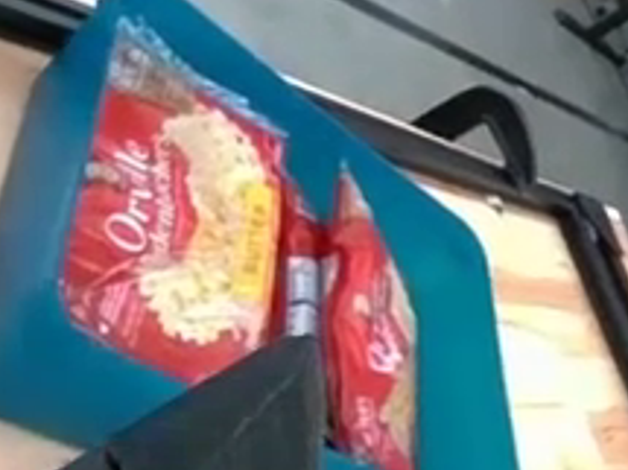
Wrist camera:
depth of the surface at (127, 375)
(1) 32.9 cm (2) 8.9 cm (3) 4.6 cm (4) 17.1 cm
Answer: (1) 32.9 cm
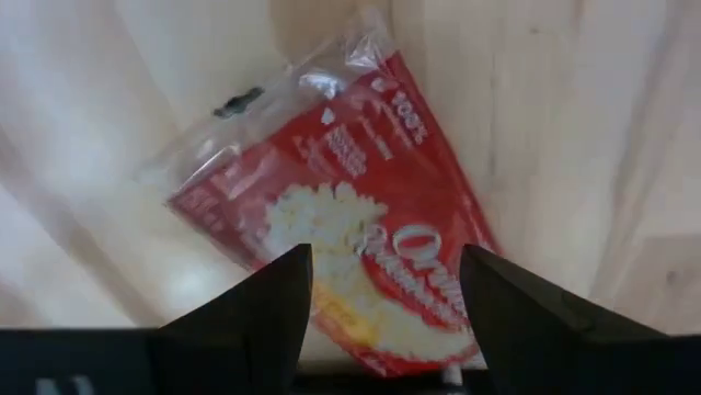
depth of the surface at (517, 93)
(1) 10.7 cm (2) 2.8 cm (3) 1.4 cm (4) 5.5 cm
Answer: (1) 10.7 cm
